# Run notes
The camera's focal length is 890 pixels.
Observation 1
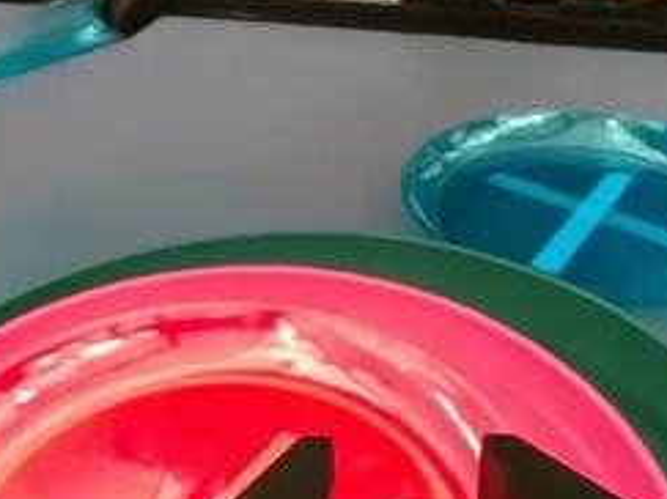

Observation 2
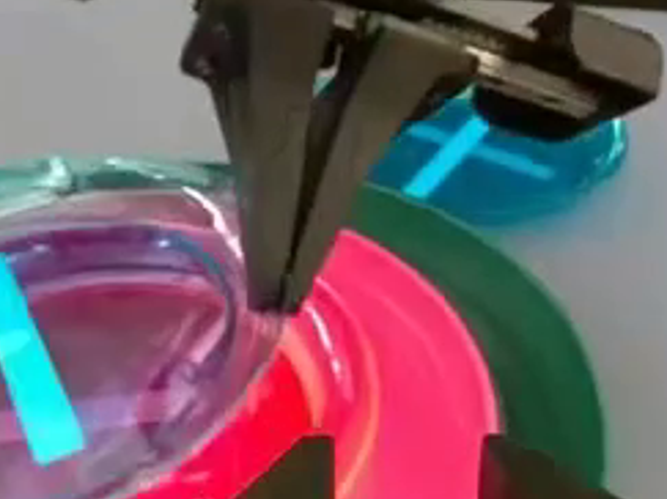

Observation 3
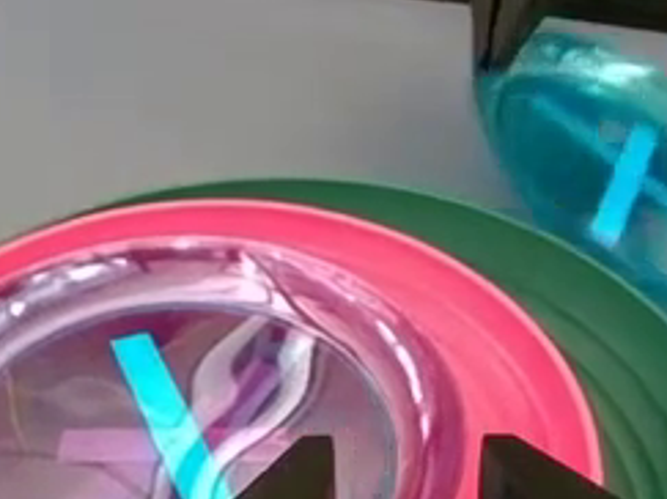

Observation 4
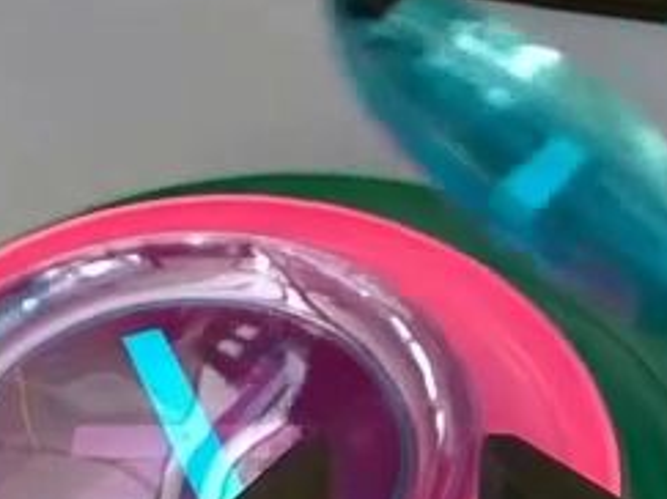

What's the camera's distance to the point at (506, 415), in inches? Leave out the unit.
9.2
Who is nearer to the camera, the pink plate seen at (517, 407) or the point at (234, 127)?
pink plate seen at (517, 407)
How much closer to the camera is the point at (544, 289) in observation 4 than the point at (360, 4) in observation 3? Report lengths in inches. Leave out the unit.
11.8
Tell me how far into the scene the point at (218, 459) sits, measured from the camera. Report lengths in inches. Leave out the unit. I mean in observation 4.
9.0
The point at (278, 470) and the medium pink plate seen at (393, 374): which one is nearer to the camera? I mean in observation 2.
point at (278, 470)
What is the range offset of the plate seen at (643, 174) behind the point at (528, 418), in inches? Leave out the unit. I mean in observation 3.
4.3
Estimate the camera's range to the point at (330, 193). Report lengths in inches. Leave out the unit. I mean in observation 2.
8.5
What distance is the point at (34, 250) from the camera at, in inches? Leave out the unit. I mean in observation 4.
10.3
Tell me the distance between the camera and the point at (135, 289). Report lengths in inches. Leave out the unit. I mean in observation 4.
10.2
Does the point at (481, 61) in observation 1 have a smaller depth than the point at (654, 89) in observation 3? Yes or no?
No.
